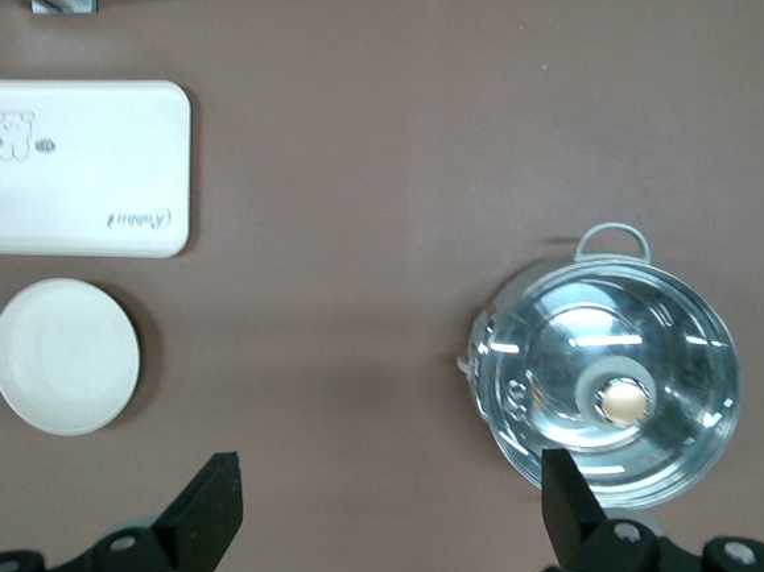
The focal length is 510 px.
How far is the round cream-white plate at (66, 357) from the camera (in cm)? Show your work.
Actual span ≈ 20.6 cm
Edges: (70, 278), (70, 435)
Apparent span = 435 - 278 = 157 px
Depth = focal length × actual span / apparent span = 510 × 20.6 / 157 = 66.9 cm
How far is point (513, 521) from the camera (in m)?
0.63
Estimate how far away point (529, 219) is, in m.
0.61
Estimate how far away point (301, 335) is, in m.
0.64
